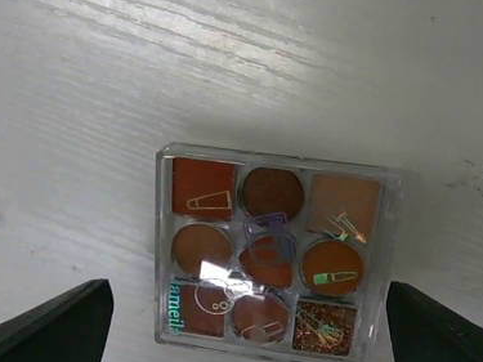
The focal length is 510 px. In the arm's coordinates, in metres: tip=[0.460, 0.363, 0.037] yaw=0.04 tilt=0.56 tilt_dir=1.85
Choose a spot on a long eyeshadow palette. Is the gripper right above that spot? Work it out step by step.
Long eyeshadow palette: at (273, 241)
Where the gripper would land: (252, 280)
Gap right in the image ≈ 0.007 m
Gap up in the image ≈ 0.014 m
Image right, in the arm's axes = (cos(yaw), sin(yaw)) = (cos(0.04), sin(0.04)) = (0.999, 0.040)
Image up, in the arm's axes = (-sin(yaw), cos(yaw)) = (-0.040, 0.999)
Move = gap right * image right + gap up * image up = 0.007 * (0.999, 0.040) + 0.014 * (-0.040, 0.999) = (0.006, 0.014) m
Target = tip + move = (0.460, 0.363) + (0.006, 0.014) = (0.466, 0.377) m
Distance to move = sqrt(0.006^2 + 0.014^2) = 0.015 m
Lined up (within 0.02 m)? 0.015 < 0.02, so yes
